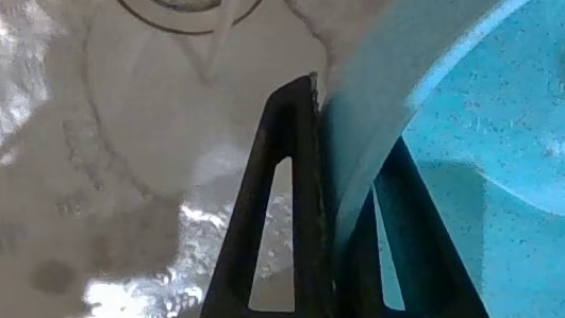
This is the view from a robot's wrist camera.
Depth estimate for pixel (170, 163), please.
42.7 centimeters
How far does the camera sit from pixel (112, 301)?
40.5 centimeters
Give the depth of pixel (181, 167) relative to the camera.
42.8 centimeters
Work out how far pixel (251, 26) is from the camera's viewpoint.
45.3 centimeters
